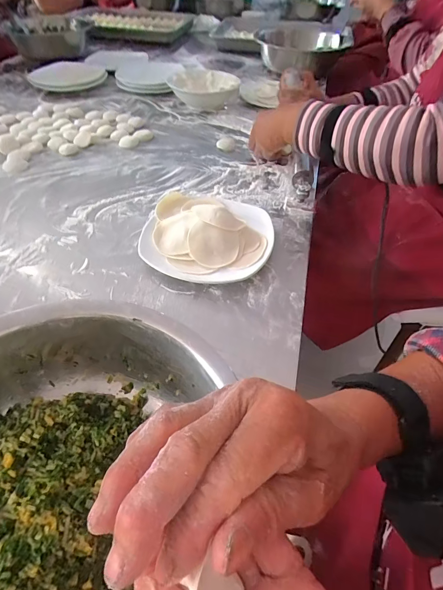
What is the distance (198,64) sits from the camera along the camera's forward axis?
1269 millimetres

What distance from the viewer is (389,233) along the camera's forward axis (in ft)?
1.815

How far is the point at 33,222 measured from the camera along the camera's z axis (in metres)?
0.511

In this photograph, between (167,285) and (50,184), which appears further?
(50,184)

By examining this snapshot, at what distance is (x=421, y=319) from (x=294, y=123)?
42.0 centimetres

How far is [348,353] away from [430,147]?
2.366 feet

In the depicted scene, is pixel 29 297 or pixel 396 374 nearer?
pixel 396 374

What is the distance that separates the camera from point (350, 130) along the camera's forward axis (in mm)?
432

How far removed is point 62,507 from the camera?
0.780 ft

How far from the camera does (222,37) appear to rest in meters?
1.409

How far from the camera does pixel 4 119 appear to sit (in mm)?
743

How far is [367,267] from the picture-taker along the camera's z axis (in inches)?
24.33

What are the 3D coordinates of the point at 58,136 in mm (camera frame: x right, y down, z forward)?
(-341, -334, 695)

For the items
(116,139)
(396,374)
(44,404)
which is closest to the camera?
(396,374)

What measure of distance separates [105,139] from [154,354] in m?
0.576

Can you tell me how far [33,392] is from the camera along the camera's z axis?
1.027ft

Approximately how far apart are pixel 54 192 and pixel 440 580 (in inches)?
25.75

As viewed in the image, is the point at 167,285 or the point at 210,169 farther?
the point at 210,169

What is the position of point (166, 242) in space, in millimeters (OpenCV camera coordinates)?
(-75, -71, 455)

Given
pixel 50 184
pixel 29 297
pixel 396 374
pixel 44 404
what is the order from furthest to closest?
pixel 50 184 > pixel 29 297 > pixel 44 404 > pixel 396 374

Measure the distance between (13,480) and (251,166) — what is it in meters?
0.588

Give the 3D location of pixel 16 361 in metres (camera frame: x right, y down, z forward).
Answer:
(-0.184, 0.060, 0.298)

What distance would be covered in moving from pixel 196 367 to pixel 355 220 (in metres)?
0.507
